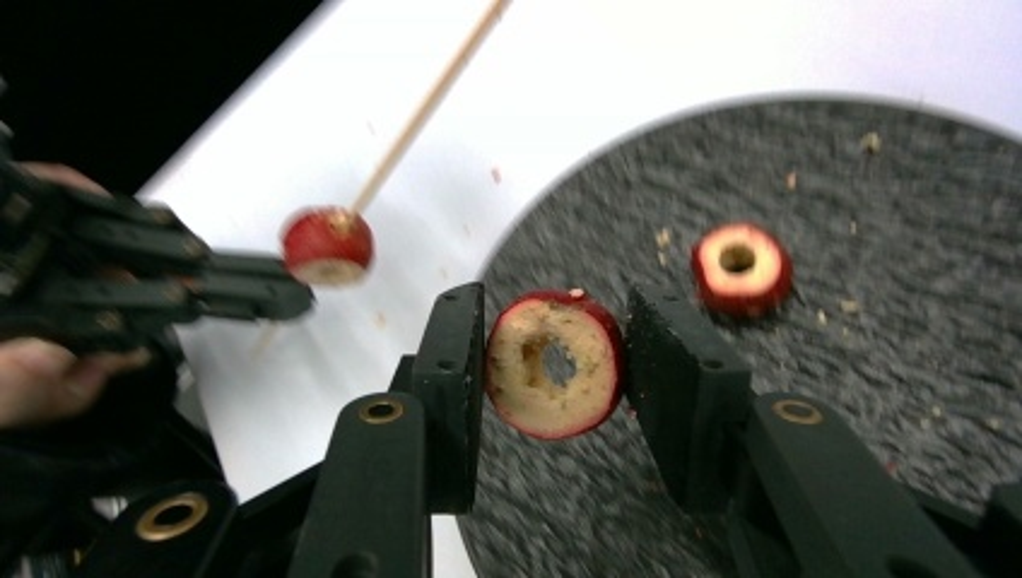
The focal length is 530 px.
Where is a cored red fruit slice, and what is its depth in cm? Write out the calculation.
Pixel: (531, 398)
Edge pixels: (554, 292), (554, 439)
Span in pixels = 439 - 292 = 147 px
True span ~ 2.9 cm
Depth = focal length * true span / span in pixels = 530 * 2.9 / 147 = 10.5 cm
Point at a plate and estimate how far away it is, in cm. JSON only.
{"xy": [888, 381], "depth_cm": 15.2}
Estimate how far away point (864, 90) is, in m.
0.198
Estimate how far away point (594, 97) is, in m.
0.255
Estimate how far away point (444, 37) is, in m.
0.328
